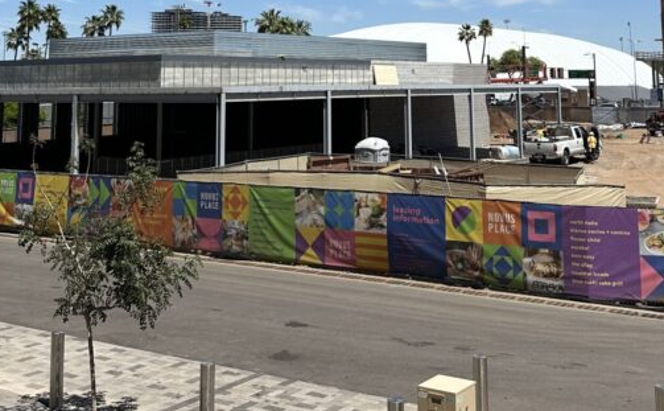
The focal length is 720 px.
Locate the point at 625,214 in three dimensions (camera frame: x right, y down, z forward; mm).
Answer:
(6691, 210, 16404)

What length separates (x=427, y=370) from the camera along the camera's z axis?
1216cm

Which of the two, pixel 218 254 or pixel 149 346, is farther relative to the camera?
pixel 218 254

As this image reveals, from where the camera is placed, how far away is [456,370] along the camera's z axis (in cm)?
1212

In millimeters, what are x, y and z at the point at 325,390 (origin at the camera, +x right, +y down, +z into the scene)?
(-101, 2869, 11265)

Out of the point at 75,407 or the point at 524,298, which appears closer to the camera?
the point at 75,407

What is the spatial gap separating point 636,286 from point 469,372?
6545 mm

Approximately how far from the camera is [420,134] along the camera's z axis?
195 ft

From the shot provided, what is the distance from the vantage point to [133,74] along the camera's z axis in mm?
38095

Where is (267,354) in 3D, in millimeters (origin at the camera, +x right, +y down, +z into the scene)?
(-1180, 2726, 13275)

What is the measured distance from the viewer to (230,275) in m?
20.9

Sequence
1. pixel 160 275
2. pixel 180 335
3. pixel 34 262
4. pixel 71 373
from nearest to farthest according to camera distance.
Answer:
pixel 160 275 < pixel 71 373 < pixel 180 335 < pixel 34 262

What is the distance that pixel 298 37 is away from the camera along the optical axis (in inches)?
2228

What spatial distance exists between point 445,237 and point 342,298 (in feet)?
11.0

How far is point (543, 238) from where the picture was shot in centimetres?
1759

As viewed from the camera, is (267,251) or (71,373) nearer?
(71,373)

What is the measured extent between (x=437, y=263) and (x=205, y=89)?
59.4ft

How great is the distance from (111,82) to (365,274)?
79.4 feet

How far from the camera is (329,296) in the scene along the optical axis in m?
18.2

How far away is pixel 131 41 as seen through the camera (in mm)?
55100

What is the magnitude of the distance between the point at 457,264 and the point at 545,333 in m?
4.77

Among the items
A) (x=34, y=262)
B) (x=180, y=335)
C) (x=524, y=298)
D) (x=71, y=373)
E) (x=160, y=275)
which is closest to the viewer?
(x=160, y=275)

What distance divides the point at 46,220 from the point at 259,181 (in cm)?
1789
